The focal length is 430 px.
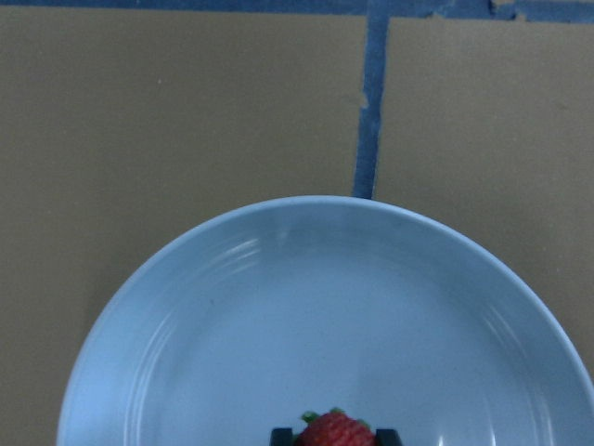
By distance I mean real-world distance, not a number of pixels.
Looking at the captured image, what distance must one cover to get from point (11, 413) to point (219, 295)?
113mm

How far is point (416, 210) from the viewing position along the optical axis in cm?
18.4

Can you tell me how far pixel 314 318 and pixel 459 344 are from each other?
0.060 meters

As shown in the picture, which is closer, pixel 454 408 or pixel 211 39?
pixel 454 408

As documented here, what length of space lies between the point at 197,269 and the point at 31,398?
102 millimetres

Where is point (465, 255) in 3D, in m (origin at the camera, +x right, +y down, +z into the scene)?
(0.062, 0.013, 0.159)

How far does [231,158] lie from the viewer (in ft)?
0.637

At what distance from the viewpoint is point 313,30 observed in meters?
0.195

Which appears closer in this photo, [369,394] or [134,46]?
[369,394]

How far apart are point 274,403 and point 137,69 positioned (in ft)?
0.536

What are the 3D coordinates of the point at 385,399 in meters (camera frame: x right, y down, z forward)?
(0.036, 0.072, 0.175)

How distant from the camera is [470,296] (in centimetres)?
16.7

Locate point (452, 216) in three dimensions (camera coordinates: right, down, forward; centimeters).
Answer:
(6.6, -0.2, 18.3)

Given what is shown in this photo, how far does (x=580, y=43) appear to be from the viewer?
18.3cm

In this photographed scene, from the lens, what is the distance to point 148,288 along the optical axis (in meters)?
0.171

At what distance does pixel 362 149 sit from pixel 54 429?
18.6 centimetres

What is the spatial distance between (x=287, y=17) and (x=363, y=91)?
50mm

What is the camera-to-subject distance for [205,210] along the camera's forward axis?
19.3 centimetres

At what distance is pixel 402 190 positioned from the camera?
185 millimetres

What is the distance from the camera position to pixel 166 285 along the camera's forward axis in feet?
0.569
